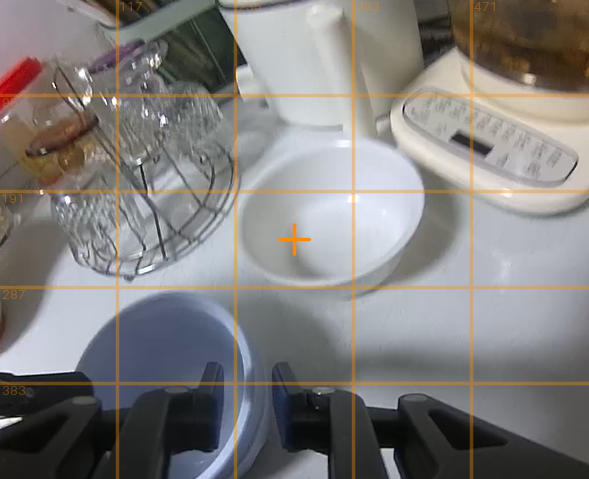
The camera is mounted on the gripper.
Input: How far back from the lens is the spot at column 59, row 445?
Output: around 2.4 inches
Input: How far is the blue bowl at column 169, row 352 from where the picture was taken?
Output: around 7.8 inches
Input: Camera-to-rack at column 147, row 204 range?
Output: around 12.1 inches
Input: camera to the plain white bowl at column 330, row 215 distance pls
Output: around 12.1 inches
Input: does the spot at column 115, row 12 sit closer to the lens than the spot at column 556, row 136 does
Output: nope
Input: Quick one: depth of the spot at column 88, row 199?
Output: around 10.8 inches
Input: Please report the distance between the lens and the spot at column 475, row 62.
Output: around 10.7 inches
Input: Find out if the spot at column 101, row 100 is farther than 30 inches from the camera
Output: nope
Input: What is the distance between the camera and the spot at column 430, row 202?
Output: around 11.4 inches
